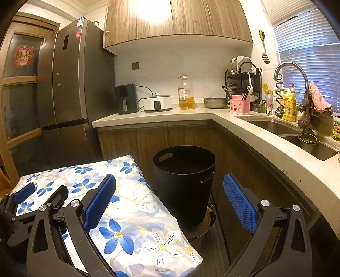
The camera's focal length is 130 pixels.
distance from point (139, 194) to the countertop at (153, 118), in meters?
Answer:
0.650 meters
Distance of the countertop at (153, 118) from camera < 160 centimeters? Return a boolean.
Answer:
true
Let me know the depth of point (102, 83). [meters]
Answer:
1.095 meters or so.
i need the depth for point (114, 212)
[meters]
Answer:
Roughly 0.298 meters from the viewpoint.
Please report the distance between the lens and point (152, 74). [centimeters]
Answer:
136.2 centimeters.
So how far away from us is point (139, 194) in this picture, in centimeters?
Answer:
Depth: 39.2 centimeters.
